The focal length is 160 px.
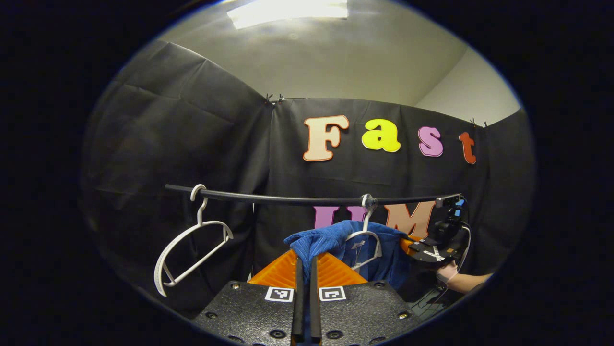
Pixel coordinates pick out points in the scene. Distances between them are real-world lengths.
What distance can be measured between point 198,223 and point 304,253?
24.7 cm

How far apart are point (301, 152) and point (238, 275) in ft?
3.04

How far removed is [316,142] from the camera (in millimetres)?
860

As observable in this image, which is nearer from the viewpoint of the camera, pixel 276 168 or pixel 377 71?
pixel 276 168

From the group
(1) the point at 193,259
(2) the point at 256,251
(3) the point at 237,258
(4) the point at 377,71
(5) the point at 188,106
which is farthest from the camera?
(4) the point at 377,71

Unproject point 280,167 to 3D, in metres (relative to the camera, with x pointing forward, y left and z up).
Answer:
(0.885, 0.155, 0.052)

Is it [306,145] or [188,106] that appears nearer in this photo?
[188,106]

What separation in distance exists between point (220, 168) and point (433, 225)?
120.3cm

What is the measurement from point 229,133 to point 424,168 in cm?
107.8

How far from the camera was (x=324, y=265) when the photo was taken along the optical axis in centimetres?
10.1

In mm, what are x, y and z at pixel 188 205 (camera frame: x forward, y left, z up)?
(237, 239, -69)

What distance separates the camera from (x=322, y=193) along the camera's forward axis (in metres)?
0.81

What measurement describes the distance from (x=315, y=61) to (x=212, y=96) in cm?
140.1

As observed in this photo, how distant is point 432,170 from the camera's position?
691 mm

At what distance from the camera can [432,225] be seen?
64.0cm

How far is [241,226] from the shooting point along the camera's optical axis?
745mm

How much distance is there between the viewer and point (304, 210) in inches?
32.94

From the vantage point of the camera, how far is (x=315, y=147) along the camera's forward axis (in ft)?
2.81

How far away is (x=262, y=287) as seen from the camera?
62 millimetres

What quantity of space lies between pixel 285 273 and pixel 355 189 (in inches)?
29.24

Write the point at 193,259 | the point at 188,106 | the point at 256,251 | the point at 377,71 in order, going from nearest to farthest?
the point at 193,259 → the point at 188,106 → the point at 256,251 → the point at 377,71

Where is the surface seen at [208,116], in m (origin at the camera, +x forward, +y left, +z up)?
(0.509, 0.415, 0.285)
